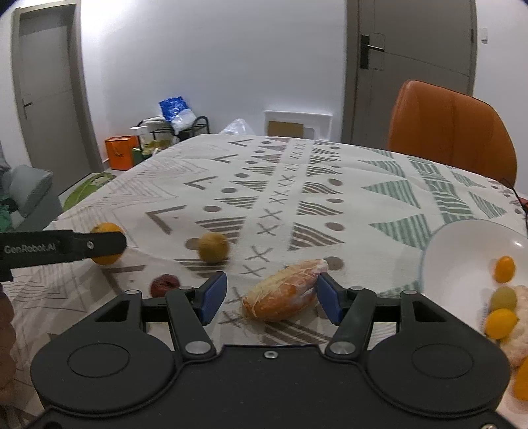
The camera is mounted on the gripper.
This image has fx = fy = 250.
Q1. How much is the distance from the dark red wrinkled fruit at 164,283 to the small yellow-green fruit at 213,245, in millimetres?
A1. 52 millimetres

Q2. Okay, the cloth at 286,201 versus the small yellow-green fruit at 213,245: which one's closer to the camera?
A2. The small yellow-green fruit

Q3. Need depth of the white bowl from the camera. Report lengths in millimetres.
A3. 166 millimetres

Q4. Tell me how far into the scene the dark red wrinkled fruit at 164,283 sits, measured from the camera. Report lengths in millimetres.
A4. 160 millimetres

